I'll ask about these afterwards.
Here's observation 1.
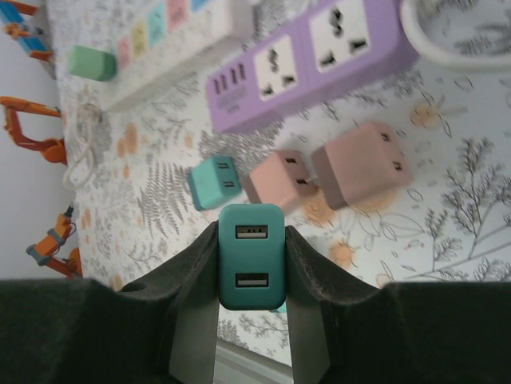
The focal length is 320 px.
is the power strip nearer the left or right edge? right
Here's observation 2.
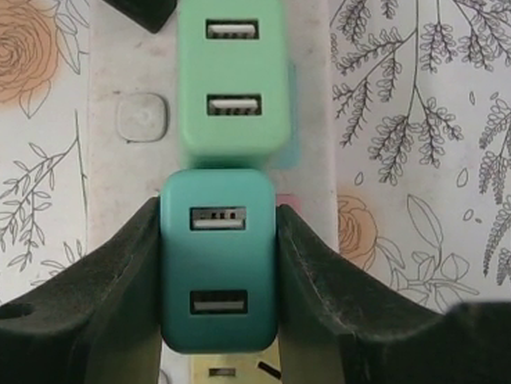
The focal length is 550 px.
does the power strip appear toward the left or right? left
